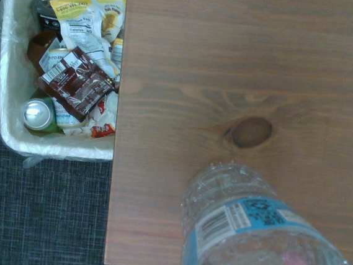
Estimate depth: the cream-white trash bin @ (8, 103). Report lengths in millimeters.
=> Around 617mm.
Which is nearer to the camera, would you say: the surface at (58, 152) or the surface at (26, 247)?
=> It looks like the surface at (58, 152) is nearer.
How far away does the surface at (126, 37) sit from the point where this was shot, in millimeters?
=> 257mm.
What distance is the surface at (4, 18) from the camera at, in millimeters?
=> About 597mm.
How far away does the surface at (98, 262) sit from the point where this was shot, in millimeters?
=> I'd say 1016mm.
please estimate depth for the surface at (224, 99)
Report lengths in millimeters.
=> The camera is 262mm from the surface at (224, 99).
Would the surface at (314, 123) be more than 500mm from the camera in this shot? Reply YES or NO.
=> NO
